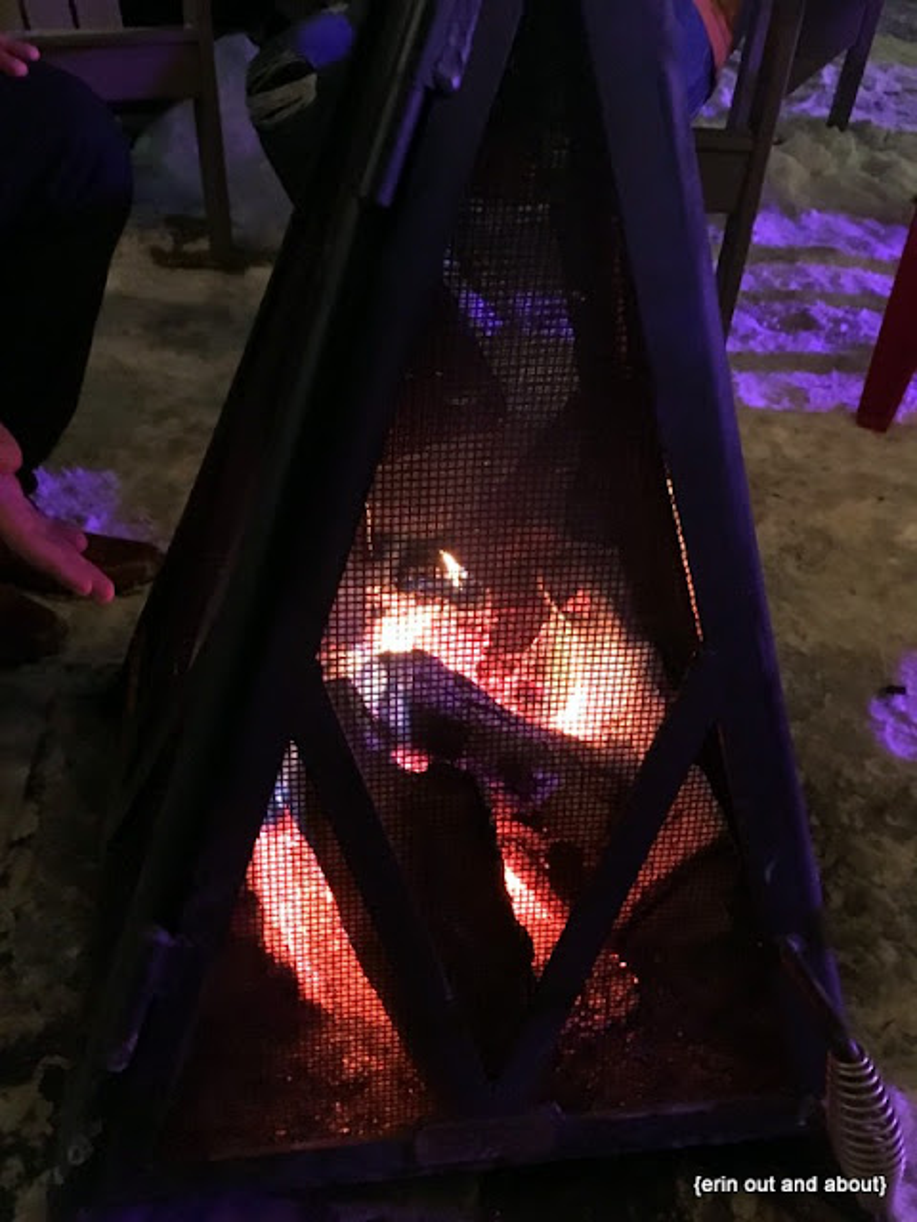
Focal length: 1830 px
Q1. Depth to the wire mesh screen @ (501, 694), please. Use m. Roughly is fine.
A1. about 1.21 metres

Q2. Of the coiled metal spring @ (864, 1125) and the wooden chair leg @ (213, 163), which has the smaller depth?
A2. the coiled metal spring

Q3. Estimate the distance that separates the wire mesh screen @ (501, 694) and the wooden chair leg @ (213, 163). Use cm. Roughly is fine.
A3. about 182 centimetres

